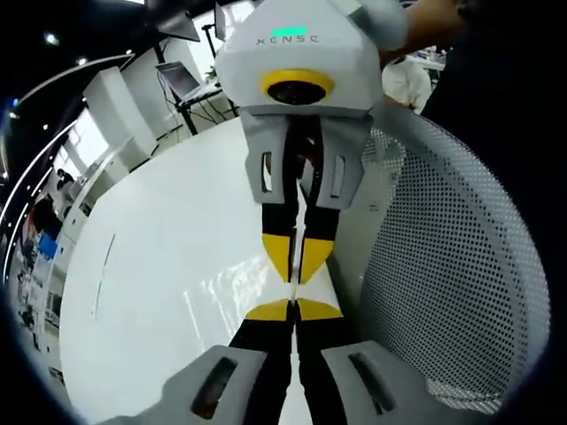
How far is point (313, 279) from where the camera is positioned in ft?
0.711

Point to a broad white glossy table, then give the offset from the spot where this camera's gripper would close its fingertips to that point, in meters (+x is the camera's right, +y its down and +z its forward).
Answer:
[151,292], offset (-0.246, 0.092, 0.124)

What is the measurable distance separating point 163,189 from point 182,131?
4.084m

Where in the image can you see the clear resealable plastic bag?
(232, 276)

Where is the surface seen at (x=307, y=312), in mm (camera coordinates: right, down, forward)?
(10, 51, 88)

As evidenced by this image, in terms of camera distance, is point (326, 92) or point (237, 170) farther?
point (237, 170)

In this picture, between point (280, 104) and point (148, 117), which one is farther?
point (148, 117)

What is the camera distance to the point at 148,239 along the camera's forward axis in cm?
33.7

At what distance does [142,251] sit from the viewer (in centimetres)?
32.0

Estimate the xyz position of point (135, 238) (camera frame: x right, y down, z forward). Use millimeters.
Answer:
(-390, 64, 354)

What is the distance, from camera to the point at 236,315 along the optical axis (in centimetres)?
20.6

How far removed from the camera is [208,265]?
0.264 m

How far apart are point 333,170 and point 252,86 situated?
72mm

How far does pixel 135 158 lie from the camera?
3.044m

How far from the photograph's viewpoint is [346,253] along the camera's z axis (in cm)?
24.2

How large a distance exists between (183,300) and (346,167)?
281 millimetres

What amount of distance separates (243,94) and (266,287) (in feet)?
0.700

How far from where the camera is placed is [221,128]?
0.635 metres

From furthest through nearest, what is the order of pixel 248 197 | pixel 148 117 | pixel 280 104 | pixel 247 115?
pixel 148 117
pixel 248 197
pixel 247 115
pixel 280 104
